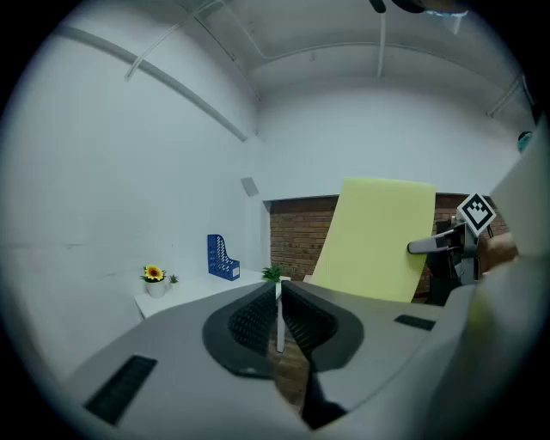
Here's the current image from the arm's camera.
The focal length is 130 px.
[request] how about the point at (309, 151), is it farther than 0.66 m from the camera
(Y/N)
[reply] Y
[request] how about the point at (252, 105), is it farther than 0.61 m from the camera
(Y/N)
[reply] Y
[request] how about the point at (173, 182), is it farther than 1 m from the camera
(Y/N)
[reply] N
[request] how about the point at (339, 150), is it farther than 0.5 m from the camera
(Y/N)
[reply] Y
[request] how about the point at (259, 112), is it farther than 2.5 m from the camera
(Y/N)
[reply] N
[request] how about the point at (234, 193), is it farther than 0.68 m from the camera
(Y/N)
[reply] Y
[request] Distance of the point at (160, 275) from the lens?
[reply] 0.49 m
